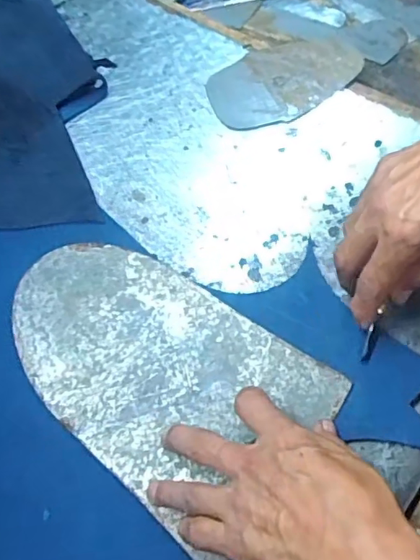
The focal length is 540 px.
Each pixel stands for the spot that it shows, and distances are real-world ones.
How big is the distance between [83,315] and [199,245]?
0.351 ft

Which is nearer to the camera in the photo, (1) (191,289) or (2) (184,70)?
(1) (191,289)

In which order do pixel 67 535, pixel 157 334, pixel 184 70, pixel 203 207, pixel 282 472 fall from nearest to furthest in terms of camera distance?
1. pixel 282 472
2. pixel 67 535
3. pixel 157 334
4. pixel 203 207
5. pixel 184 70

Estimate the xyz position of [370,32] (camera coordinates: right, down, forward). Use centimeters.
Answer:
(17.1, -26.4, 56.0)

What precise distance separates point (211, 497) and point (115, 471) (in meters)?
0.089

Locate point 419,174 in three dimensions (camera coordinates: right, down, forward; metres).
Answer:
(0.126, -0.063, 0.318)

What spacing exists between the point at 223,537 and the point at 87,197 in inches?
11.65

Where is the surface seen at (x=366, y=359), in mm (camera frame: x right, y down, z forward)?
(111, 56, 383)

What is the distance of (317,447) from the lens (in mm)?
291

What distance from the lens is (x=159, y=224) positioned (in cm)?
45.7

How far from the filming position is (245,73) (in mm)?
520

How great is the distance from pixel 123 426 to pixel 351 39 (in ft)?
1.476

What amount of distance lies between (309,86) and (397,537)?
39.4 cm

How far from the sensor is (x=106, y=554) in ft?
1.174

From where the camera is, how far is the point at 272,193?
1.506 ft

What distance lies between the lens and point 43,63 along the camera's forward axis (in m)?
0.534

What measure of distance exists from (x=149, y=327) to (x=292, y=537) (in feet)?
0.637

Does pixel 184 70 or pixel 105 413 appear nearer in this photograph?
pixel 105 413

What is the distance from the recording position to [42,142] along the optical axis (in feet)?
1.666

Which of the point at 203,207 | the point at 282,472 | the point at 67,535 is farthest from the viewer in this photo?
the point at 203,207

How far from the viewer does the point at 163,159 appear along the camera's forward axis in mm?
484

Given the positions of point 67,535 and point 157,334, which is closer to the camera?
point 67,535

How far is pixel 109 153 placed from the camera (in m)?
0.496
